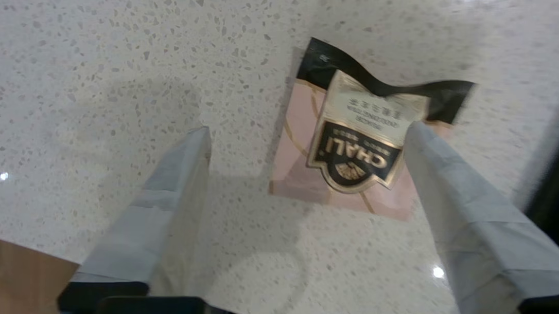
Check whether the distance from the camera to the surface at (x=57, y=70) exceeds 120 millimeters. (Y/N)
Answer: Y
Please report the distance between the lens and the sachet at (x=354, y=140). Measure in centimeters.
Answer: about 20 centimeters
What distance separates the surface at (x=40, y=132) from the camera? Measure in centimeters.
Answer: about 22 centimeters
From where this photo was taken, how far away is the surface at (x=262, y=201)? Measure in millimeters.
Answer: about 223 millimeters
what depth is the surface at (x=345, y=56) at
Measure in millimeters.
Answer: about 186 millimeters
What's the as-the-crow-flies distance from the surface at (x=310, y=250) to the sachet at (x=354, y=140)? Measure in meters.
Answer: about 0.08 meters
